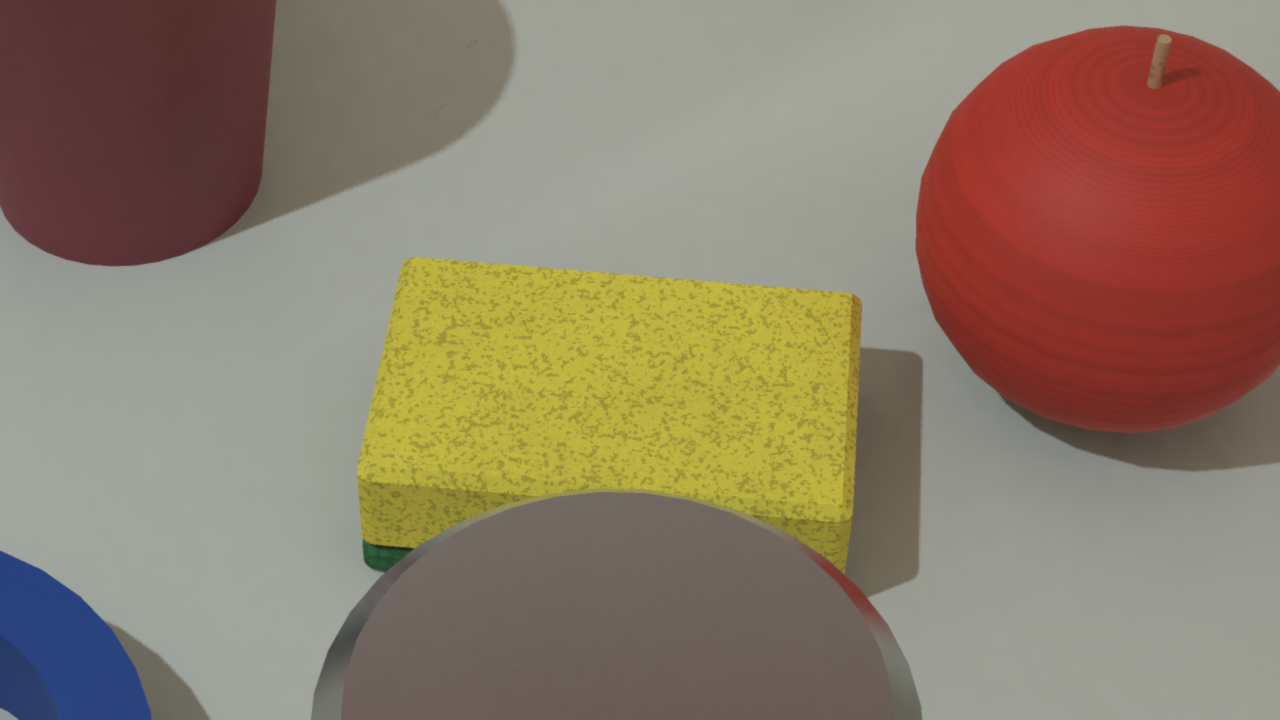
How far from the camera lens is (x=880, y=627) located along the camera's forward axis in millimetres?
322

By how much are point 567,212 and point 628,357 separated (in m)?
0.07

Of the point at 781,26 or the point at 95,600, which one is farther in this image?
the point at 781,26

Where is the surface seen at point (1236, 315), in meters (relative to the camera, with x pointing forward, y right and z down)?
(0.449, 0.103, -0.008)

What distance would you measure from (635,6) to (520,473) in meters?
0.17

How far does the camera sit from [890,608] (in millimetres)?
461

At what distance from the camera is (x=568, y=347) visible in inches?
18.34

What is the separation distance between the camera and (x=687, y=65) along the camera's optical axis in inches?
22.15

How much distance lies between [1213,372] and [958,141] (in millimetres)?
61

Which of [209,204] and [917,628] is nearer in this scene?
[917,628]

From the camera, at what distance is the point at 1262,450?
490mm

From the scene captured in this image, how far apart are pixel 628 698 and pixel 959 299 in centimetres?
17.2

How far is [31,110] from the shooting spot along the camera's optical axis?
0.48m

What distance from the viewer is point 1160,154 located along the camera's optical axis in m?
0.45

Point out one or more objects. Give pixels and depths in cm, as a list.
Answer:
- sponge (608, 399): 45.7 cm

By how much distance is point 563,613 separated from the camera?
31.9 cm

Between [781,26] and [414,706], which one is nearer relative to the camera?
[414,706]

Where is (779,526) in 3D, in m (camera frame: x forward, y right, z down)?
(0.444, 0.024, 0.028)
